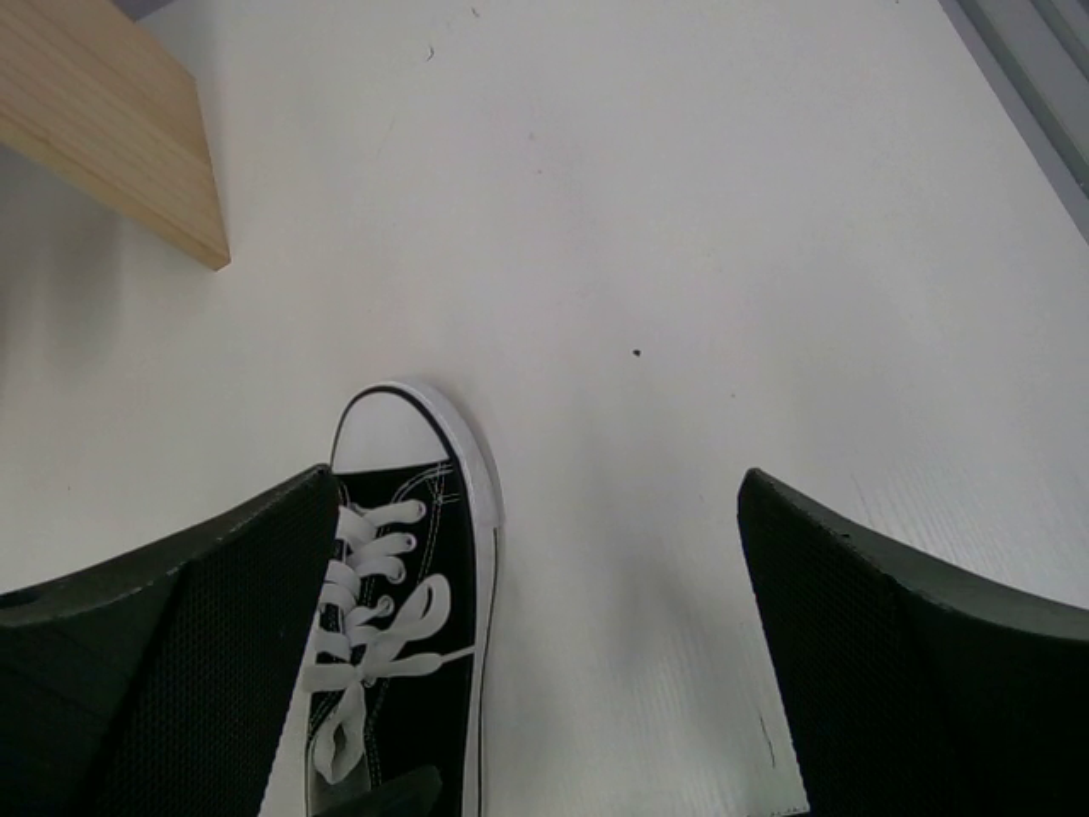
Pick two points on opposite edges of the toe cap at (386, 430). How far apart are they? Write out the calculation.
Physical span ≈ 4.2 cm
Opposite edges: (382, 391), (390, 467)
Apparent span = sqrt((390 - 382)^2 + (467 - 391)^2) = 76 px
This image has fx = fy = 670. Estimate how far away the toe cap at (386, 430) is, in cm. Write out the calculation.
Distance from the camera = focal length * physical span / apparent span = 670 * 4.2 / 76 = 37.0 cm
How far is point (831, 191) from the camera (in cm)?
35.3
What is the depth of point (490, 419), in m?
0.377
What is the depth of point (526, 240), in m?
0.402
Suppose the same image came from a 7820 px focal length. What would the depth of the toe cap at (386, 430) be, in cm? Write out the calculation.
Distance from the camera = focal length * physical span / apparent span = 7820 * 4.2 / 76 = 432.2 cm
